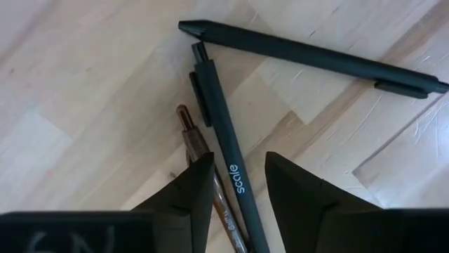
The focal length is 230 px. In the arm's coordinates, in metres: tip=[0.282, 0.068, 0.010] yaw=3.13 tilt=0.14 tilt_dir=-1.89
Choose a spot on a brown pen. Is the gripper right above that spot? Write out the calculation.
Brown pen: pixel (193, 139)
Going straight down, the gripper lands at: (241, 154)
Error right in the picture ≈ -0.025 m
Error up in the picture ≈ 0.009 m
Picture right, in the arm's axes = (cos(yaw), sin(yaw)) = (cos(3.13), sin(3.13)) = (-1.000, 0.012)
Picture up, in the arm's axes = (-sin(yaw), cos(yaw)) = (-0.012, -1.000)
Move = error right × picture right + error up × picture up = -0.025 × (-1.000, 0.012) + 0.009 × (-0.012, -1.000) = (0.025, -0.009) m
Goal = tip + move = (0.282, 0.068) + (0.025, -0.009) = (0.307, 0.059) m
Length of the move = √(0.025² + (-0.009)²) = 0.027 m
Lined up (within 0.02 m)? 0.027 ≥ 0.02, so no
